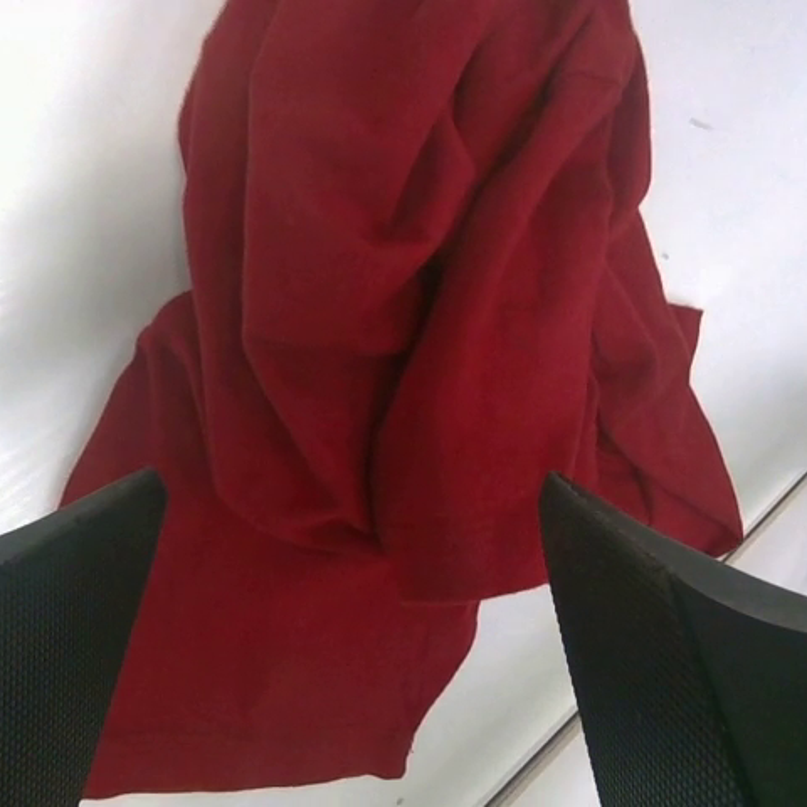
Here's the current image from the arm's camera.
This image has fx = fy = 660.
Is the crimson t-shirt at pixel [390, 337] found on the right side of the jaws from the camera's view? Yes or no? Yes
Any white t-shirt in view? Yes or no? No
